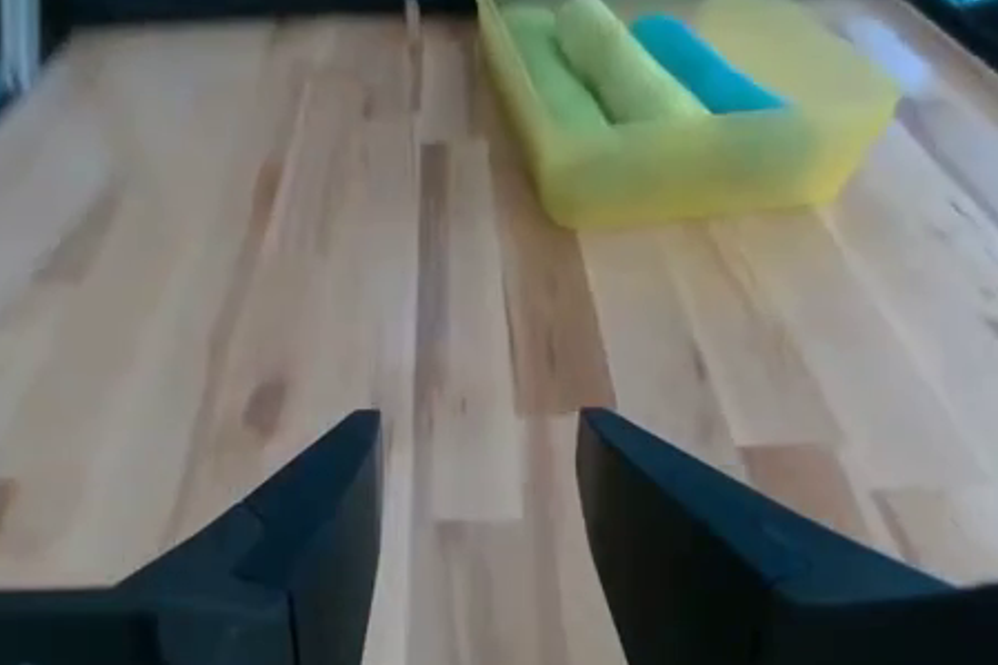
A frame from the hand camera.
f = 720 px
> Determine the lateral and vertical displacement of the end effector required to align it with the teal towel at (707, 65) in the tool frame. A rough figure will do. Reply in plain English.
To line the gripper up with the teal towel at (707, 65), it should move 17cm right and 5cm up.
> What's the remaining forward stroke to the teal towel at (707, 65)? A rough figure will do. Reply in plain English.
Looking down the gripper's axis, the fingertips are behind the teal towel at (707, 65) by 37cm.
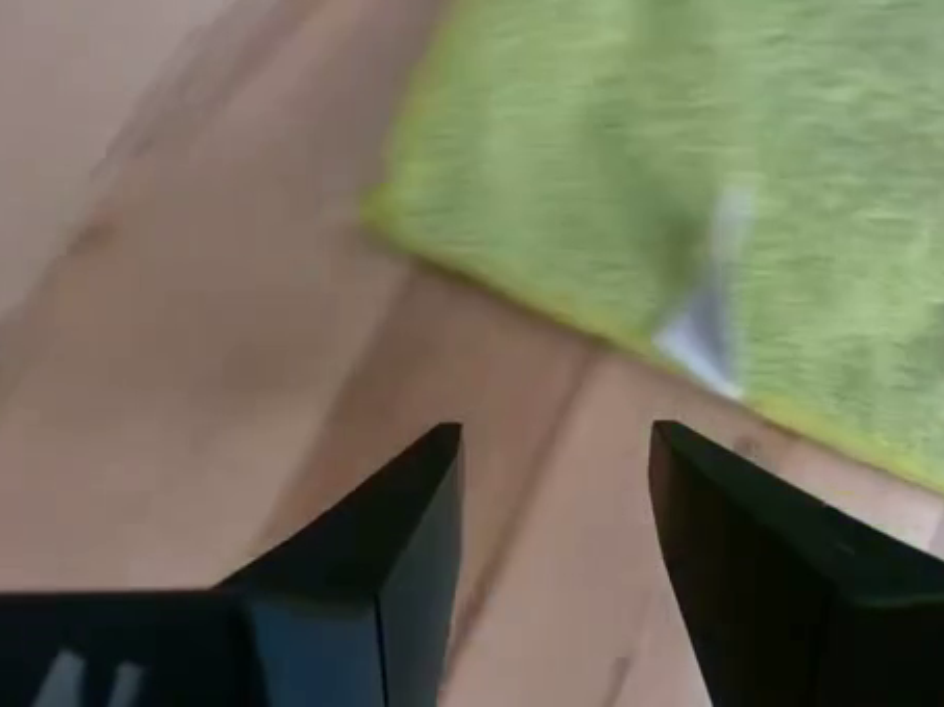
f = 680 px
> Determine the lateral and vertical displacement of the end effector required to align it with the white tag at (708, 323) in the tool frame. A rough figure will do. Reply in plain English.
To line the gripper up with the white tag at (708, 323), it should move 3cm right and 1cm up.
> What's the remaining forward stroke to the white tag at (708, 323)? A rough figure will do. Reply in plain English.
Looking down the gripper's axis, the fingertips are behind the white tag at (708, 323) by 3cm.
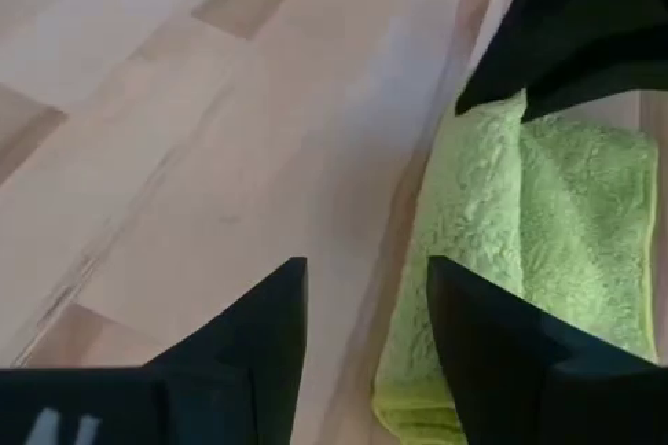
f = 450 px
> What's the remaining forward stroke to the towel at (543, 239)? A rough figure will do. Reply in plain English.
Looking down the gripper's axis, the fingertips are behind the towel at (543, 239) by 6cm.
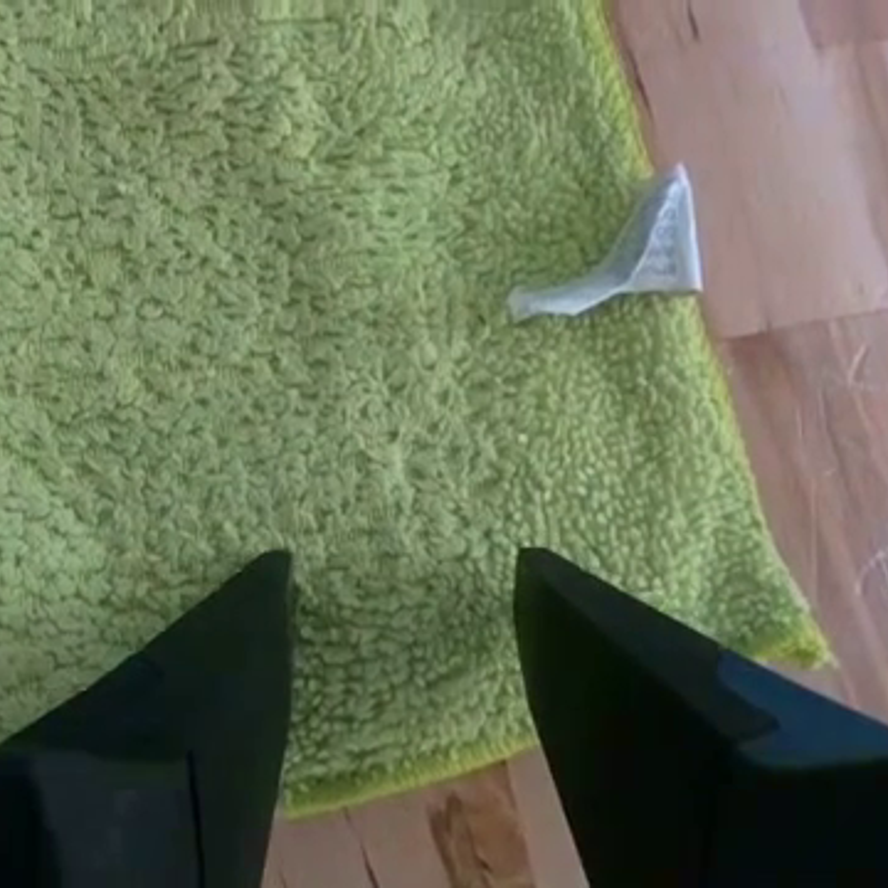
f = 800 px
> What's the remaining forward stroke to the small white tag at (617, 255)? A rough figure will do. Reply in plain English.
Looking down the gripper's axis, the fingertips are behind the small white tag at (617, 255) by 3cm.
